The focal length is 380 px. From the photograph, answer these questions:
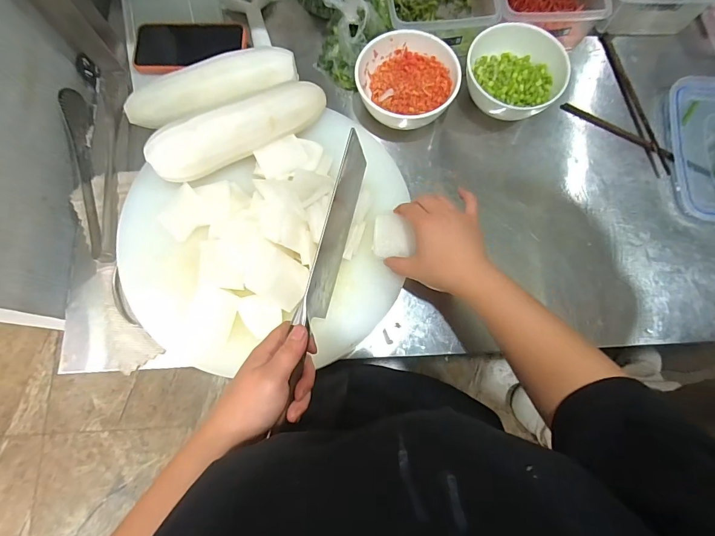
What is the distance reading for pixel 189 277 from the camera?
46.0 centimetres

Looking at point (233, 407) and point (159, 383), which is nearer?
point (233, 407)

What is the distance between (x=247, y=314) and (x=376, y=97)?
35.1 cm

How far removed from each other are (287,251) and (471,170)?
0.935ft

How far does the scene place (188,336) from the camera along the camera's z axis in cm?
45.6

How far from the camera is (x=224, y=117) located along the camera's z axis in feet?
1.47

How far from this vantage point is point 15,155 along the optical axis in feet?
1.54

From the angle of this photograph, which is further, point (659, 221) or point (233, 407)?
point (659, 221)

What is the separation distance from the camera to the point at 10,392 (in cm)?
127.1

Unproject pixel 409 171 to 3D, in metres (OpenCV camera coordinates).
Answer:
(0.075, -0.139, 0.547)

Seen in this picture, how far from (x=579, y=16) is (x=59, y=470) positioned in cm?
175.7

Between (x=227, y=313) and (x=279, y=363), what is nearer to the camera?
(x=279, y=363)

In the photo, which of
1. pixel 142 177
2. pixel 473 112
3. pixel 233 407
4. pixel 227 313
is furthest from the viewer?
pixel 473 112

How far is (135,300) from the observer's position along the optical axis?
46.8 cm

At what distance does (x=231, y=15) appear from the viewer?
0.61 metres

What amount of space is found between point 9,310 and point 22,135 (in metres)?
0.22

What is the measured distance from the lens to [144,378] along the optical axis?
4.166 feet

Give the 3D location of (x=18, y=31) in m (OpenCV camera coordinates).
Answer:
(-0.430, -0.301, 0.484)

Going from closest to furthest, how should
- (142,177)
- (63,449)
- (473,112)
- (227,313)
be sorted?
(227,313)
(142,177)
(473,112)
(63,449)

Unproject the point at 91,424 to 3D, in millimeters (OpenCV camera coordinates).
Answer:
(-867, 512, 1242)

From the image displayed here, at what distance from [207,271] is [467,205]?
0.32 metres

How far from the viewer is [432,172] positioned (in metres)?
0.54

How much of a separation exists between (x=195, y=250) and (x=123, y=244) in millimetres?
100
